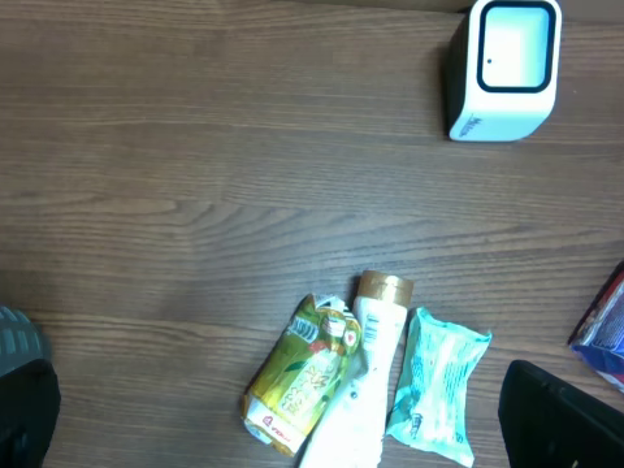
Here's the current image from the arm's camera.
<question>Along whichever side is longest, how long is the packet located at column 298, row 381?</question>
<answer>approx. 13.4 cm</answer>
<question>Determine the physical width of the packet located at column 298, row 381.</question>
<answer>approx. 6.5 cm</answer>
